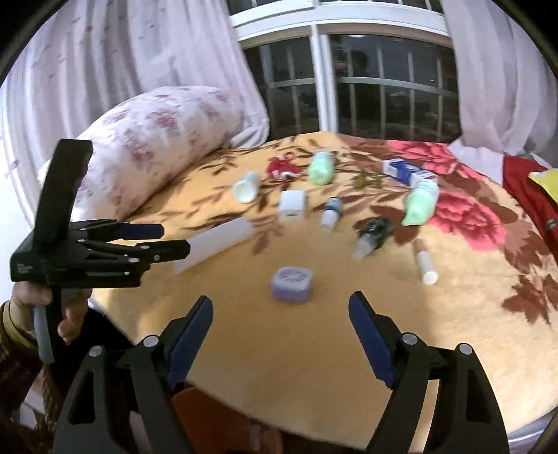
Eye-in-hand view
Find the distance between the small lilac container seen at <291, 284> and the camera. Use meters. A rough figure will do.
0.17 m.
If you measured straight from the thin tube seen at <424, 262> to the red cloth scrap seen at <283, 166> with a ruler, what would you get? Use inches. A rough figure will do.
12 in.
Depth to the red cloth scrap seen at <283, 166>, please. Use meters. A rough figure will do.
0.41 m.
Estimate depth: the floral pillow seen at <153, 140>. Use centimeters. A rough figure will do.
38 cm.
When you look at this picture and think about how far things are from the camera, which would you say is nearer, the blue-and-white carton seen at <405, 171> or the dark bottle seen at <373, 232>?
The dark bottle.
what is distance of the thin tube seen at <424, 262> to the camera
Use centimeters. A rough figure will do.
20 cm.
